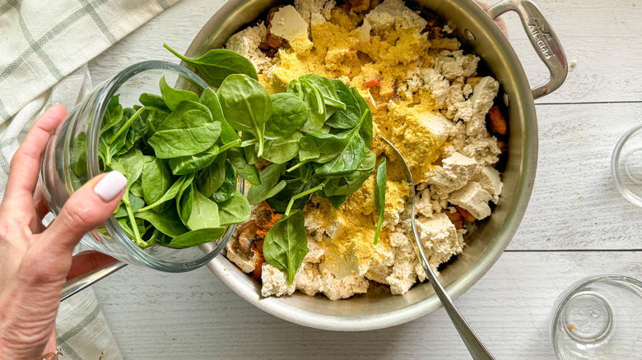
1. how far is it the spinach leaf at pixel x=219, y=65 to the glass jar at pixel x=85, y=164
A) 24 centimetres
B) 3 centimetres
C) 12 centimetres
D) 6 centimetres
C
2. What distance is the spot at pixel x=383, y=125 from the camera at?
A) 88 centimetres
B) 47 centimetres
B
3. camera to the clear glass rim at pixel x=95, y=168 distance pls
A) 35 centimetres
B) 87 centimetres
C) 55 centimetres
D) 22 centimetres
A
